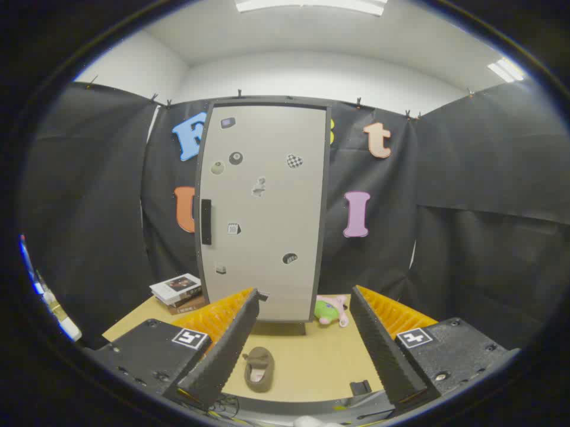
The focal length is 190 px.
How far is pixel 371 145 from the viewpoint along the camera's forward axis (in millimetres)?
1064

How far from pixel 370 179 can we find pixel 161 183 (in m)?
1.368

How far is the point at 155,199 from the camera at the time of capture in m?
1.064

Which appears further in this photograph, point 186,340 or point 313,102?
point 313,102

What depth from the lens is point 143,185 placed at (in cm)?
103.0

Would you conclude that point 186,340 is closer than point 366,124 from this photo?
Yes

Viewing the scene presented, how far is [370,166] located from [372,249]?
61.5 centimetres

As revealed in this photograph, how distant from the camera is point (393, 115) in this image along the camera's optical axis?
1031mm

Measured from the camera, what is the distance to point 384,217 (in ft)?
3.633

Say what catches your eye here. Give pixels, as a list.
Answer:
- shoe cabinet [264,213]
- dark vertical handle [206,222]
- single brown slipper-like shoe [259,369]

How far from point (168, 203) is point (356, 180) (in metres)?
1.220

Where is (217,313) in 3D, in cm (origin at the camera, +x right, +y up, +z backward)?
(-4.6, -7.4, -10.2)

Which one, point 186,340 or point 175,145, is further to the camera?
point 175,145

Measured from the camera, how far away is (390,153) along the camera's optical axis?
41.75 inches

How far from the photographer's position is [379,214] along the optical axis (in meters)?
1.118

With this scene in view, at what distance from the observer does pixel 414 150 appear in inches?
39.18

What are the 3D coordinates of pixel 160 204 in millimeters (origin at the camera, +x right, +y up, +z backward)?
(-835, 73, -1072)

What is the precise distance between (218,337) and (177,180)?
1270 mm
